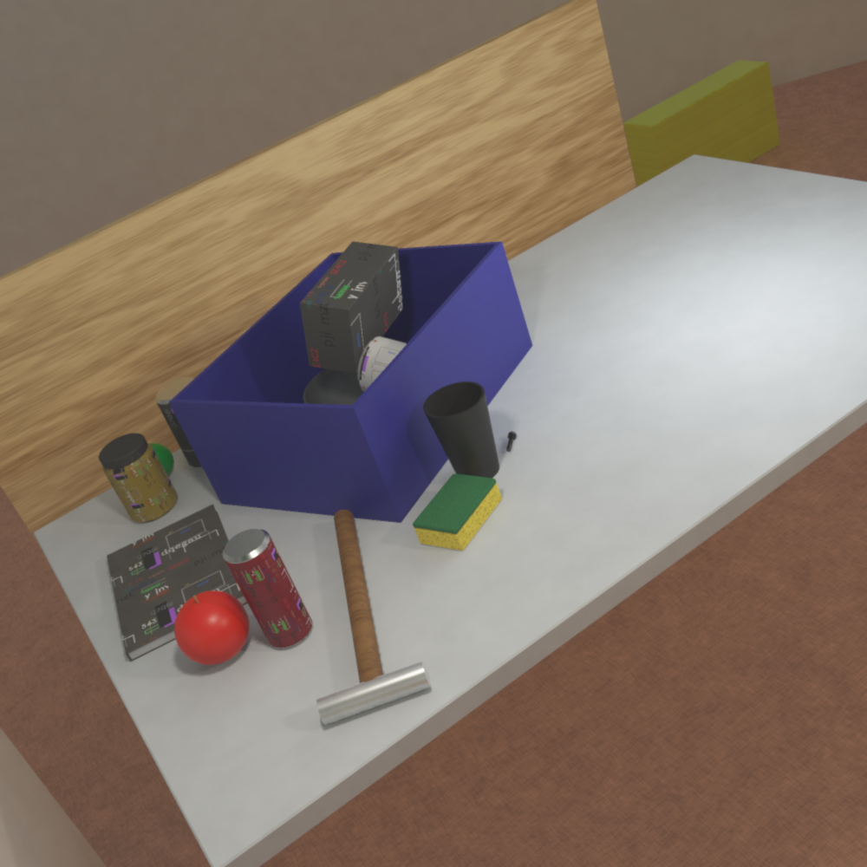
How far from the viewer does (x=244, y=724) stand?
1087 millimetres

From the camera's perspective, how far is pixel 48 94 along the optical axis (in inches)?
186.39

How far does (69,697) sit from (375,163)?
1532mm

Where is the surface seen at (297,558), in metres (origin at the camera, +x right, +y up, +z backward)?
(-0.165, -0.153, -1.297)

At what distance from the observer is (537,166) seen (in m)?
2.044

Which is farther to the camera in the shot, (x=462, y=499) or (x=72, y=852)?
(x=72, y=852)

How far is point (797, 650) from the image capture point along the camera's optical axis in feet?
6.634

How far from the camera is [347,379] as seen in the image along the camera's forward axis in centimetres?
157.3

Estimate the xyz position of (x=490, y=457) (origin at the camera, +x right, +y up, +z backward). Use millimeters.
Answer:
(69, -29, -1297)

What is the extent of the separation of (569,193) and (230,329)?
2.419ft

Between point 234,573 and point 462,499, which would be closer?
point 234,573

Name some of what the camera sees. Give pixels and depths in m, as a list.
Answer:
- cup (464, 428): 1.256 m
- sponge (457, 511): 1.222 m

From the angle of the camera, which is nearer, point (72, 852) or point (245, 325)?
point (72, 852)

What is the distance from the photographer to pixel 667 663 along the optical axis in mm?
2093

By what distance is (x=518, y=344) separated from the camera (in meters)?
1.522

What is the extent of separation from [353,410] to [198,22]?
12.626 ft

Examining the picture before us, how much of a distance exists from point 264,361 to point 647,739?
1022 mm

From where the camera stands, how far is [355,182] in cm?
185.9
